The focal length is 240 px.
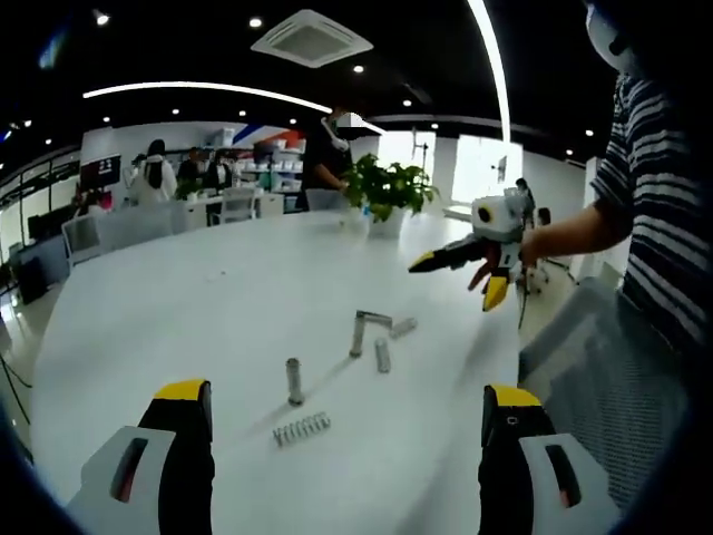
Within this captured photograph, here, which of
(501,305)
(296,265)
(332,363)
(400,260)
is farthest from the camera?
(400,260)

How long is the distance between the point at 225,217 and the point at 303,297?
258.2 cm

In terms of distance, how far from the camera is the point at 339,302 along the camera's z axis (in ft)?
1.346

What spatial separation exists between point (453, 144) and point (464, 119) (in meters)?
0.653

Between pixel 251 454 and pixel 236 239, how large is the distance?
29.95 inches

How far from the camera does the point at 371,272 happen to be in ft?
1.820

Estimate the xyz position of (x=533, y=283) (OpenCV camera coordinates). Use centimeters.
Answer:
(277.5, 12.2, 285.6)

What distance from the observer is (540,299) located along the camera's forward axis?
2386 millimetres

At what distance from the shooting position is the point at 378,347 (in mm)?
302

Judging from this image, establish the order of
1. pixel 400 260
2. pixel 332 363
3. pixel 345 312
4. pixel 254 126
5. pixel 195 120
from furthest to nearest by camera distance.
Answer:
pixel 254 126 → pixel 195 120 → pixel 400 260 → pixel 345 312 → pixel 332 363

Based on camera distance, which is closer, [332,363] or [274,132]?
[332,363]

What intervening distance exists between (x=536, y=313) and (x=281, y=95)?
5.342m

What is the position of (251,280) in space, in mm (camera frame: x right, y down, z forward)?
(-213, 10, 465)

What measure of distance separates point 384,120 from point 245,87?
3.293m

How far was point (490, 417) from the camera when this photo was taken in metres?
0.075

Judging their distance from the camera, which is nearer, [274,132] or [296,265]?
[296,265]

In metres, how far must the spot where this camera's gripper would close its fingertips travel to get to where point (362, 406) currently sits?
0.121

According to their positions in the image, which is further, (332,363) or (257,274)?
(257,274)

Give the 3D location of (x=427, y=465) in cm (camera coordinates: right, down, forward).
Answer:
(6.4, 16.3, 14.7)

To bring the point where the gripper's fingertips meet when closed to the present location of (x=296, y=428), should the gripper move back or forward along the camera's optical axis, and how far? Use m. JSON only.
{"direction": "forward", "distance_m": 0.063}

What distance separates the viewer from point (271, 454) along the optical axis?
0.489ft

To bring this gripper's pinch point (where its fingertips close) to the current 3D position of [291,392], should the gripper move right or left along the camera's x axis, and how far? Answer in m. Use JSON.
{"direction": "left", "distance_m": 0.062}

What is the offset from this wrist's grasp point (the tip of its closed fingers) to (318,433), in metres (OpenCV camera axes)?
(-0.035, 0.084, 0.062)

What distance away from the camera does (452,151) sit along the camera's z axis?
4.270 metres

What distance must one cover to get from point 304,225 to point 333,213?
432 mm

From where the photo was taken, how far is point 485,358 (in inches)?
11.10

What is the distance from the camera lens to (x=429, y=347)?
12.09 inches
